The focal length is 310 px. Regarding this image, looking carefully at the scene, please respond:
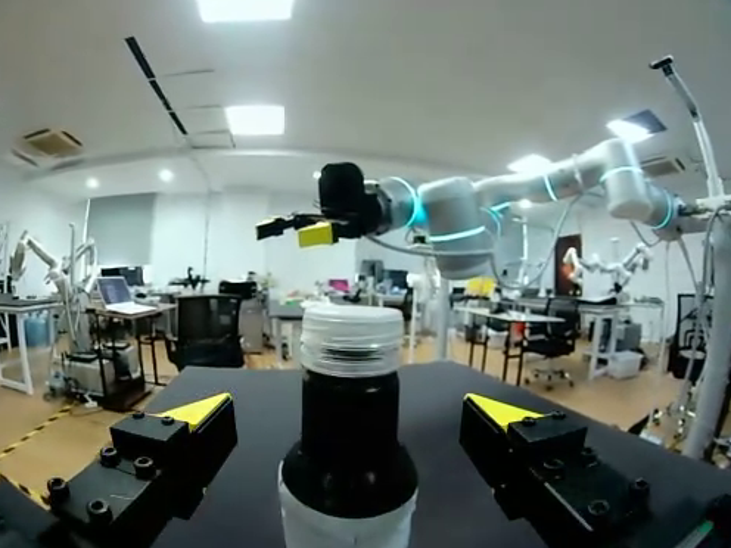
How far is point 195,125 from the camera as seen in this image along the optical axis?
2091mm

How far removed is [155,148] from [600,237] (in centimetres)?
618.7

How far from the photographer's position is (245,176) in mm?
3072

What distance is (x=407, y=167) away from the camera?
3091mm

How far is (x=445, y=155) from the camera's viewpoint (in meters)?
2.901

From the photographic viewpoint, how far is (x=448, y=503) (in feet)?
0.771

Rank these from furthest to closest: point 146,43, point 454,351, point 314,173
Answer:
point 454,351
point 314,173
point 146,43

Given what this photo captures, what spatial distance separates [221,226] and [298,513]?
3722mm

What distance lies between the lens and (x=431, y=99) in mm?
1980

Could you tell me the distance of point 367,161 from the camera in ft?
9.843

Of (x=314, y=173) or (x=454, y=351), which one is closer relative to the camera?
(x=314, y=173)

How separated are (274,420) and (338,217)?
312mm

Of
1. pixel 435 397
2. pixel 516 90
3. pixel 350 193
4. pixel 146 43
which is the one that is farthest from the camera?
pixel 516 90

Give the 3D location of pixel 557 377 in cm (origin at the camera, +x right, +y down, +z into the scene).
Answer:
(237.8, 124.6, 315.0)

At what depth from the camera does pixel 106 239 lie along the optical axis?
2858mm

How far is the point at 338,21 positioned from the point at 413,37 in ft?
1.389

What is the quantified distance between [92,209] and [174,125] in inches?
82.24

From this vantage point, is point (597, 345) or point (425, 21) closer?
point (425, 21)

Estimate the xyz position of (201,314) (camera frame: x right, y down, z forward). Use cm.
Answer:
(-94.5, 23.5, 161.9)

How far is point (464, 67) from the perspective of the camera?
1573mm

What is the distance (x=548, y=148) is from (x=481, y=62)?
146.5cm

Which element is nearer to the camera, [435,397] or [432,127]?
[435,397]

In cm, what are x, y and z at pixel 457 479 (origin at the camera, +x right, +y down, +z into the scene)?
(10.5, 22.1, 27.5)
